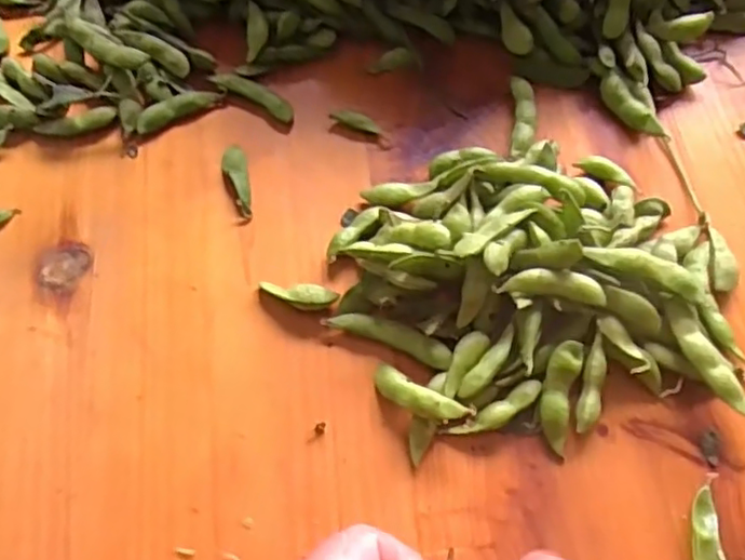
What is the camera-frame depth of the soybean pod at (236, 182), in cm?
33.2
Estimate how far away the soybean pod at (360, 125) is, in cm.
34.7
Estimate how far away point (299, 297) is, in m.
0.295
